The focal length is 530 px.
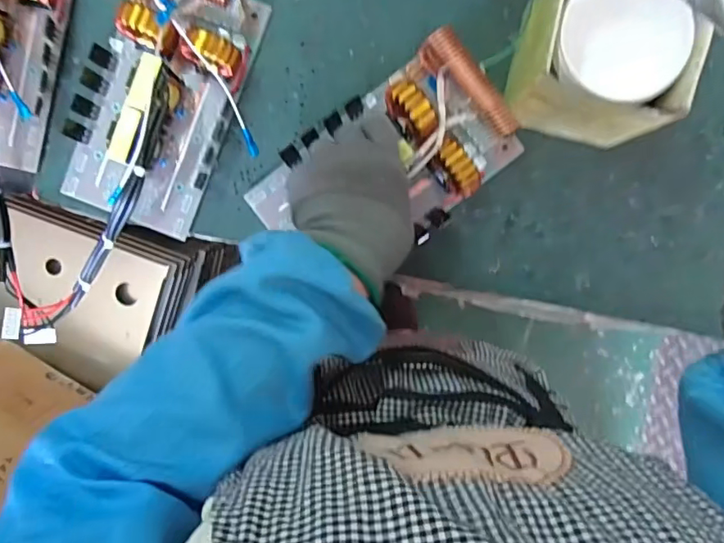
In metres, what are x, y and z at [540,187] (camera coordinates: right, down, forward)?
(0.163, -0.077, 0.508)

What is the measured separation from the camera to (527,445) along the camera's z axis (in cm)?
27.7

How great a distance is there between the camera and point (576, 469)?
0.252 meters

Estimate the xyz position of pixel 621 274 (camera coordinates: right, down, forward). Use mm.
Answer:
(236, 4, 508)

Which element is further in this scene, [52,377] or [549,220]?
[52,377]

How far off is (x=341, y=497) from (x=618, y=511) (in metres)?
0.112

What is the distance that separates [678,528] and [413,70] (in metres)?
0.402

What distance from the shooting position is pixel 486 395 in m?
0.380

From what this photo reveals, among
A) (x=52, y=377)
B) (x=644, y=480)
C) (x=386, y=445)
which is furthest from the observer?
(x=52, y=377)

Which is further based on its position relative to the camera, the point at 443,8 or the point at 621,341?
the point at 621,341

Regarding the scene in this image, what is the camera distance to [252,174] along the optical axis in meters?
0.492

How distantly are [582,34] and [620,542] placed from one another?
0.386 metres

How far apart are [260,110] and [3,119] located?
9.55 inches

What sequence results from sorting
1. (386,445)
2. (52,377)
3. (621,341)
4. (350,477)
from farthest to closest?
1. (621,341)
2. (52,377)
3. (386,445)
4. (350,477)

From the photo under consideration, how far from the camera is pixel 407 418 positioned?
1.184ft

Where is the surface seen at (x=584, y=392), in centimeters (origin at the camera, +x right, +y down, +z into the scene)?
(52.3, 28.9, 130.2)

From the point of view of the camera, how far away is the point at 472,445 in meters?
0.280

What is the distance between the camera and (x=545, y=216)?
50.7cm

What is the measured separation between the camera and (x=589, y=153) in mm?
508

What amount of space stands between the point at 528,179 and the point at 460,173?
0.093 m

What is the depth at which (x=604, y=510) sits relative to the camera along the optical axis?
0.730 ft

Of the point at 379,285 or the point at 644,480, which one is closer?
the point at 644,480

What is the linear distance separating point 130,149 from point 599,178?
1.370 ft
